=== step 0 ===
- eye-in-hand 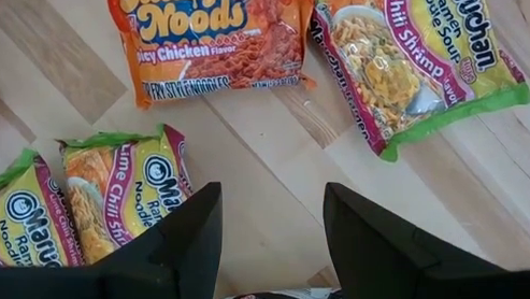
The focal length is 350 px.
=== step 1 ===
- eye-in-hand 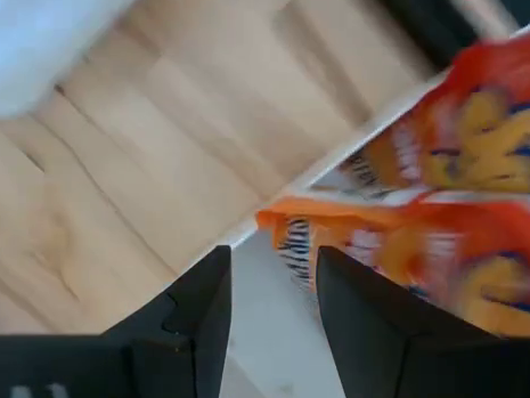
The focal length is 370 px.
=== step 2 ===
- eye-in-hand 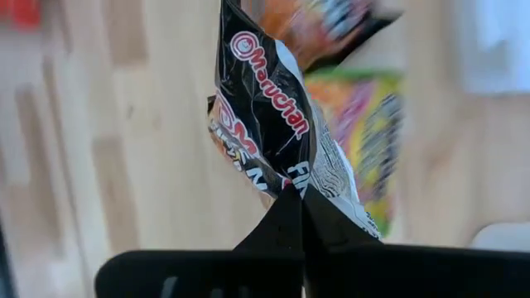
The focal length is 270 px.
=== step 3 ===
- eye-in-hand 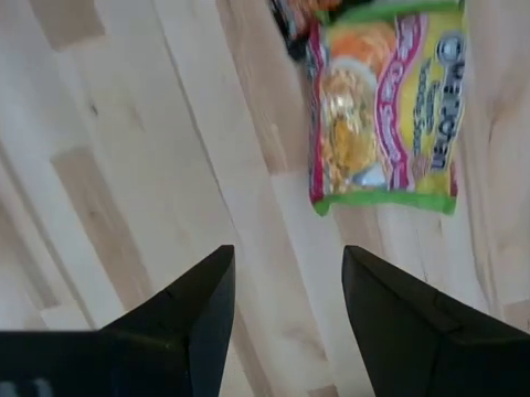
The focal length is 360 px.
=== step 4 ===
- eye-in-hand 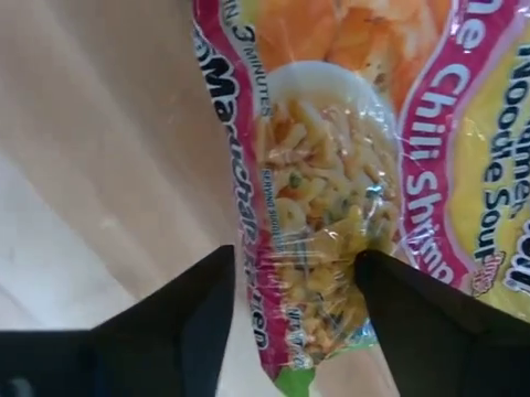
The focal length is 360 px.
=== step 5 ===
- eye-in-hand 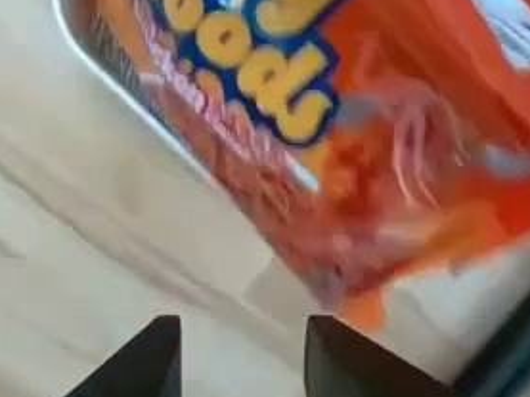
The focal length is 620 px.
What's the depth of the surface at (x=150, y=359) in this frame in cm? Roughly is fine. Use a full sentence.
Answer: From the viewpoint of this photo, the surface at (x=150, y=359) is 8 centimetres away.
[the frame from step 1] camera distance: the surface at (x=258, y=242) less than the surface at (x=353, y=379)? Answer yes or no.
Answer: No.
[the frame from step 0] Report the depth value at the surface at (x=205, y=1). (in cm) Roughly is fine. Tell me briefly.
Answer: The depth of the surface at (x=205, y=1) is 23 centimetres.
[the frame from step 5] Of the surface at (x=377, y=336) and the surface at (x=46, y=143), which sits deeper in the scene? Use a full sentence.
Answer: Given the surface at (x=377, y=336) and the surface at (x=46, y=143), the farther one from the lens is the surface at (x=377, y=336).
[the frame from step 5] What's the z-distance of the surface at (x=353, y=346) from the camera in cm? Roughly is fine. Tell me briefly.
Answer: The depth of the surface at (x=353, y=346) is 9 centimetres.
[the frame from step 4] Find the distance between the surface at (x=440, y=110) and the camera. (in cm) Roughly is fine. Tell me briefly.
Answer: The surface at (x=440, y=110) sits 9 centimetres from the camera.
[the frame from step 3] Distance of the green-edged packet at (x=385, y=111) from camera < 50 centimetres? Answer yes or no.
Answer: Yes.
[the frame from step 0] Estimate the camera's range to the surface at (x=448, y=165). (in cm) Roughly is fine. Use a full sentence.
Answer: The z-distance from the camera to the surface at (x=448, y=165) is 30 centimetres.
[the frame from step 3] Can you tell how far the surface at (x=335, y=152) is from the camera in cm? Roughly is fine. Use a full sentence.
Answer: As far as I can tell, the surface at (x=335, y=152) is 26 centimetres from the camera.
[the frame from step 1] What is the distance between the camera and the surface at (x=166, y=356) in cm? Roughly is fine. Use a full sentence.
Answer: The estimated depth of the surface at (x=166, y=356) from the camera is 5 centimetres.
